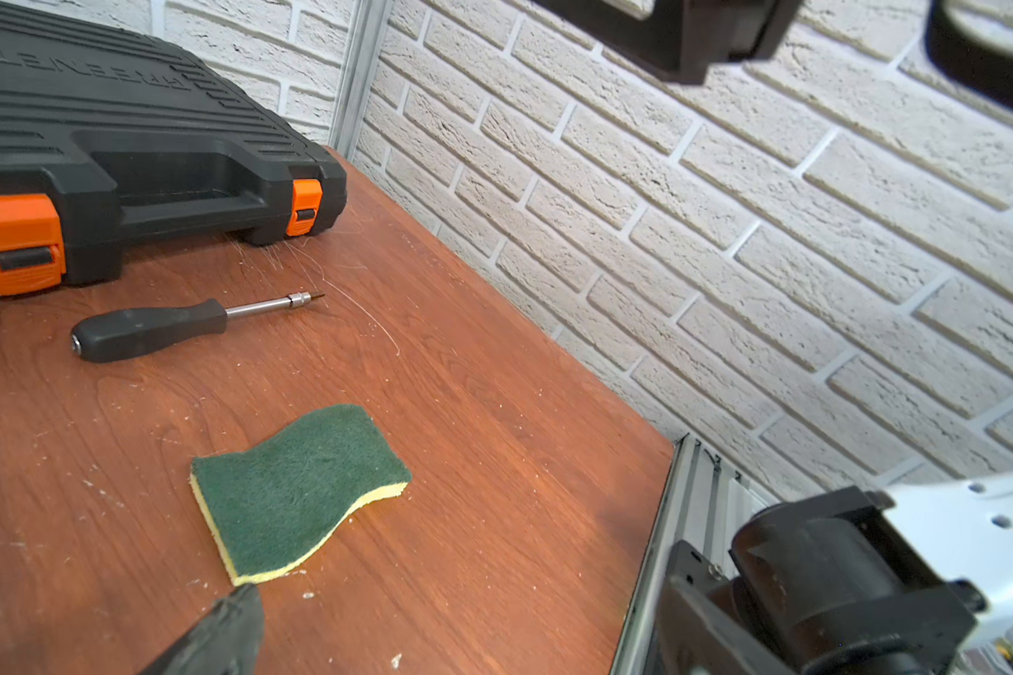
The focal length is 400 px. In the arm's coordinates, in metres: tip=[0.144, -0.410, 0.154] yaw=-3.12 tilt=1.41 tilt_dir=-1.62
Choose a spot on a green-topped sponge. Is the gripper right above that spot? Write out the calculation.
Green-topped sponge: pixel (276, 495)
Going straight down, the gripper lands: below the image
Gap right in the image ~ -0.057 m
Gap up in the image ~ 0.089 m
Image right, in the arm's axes = (cos(yaw), sin(yaw)) = (cos(-3.12), sin(-3.12)) = (-1.000, -0.022)
Image up, in the arm's axes = (-sin(yaw), cos(yaw)) = (0.022, -1.000)
Move = gap right * image right + gap up * image up = -0.057 * (-1.000, -0.022) + 0.089 * (0.022, -1.000) = (0.059, -0.088) m
Target = tip + move = (0.144, -0.410) + (0.059, -0.088) = (0.203, -0.498) m
Length of the move = sqrt(0.059**2 + (-0.088)**2) = 0.106 m
Lined up (within 0.02 m)? 0.106 >= 0.02, so no
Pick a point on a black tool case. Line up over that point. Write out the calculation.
Black tool case: pixel (75, 112)
Going straight down, the gripper lands: below the image
Gap right in the image ~ -0.274 m
Gap up in the image ~ 0.280 m
Image right, in the arm's axes = (cos(yaw), sin(yaw)) = (cos(-3.12), sin(-3.12)) = (-1.000, -0.022)
Image up, in the arm's axes = (-sin(yaw), cos(yaw)) = (0.022, -1.000)
Move = gap right * image right + gap up * image up = -0.274 * (-1.000, -0.022) + 0.280 * (0.022, -1.000) = (0.280, -0.274) m
Target = tip + move = (0.144, -0.410) + (0.280, -0.274) = (0.424, -0.684) m
Length of the move = sqrt(0.280**2 + (-0.274)**2) = 0.392 m
Lined up to begin with (within 0.02 m)? 0.392 >= 0.02, so no
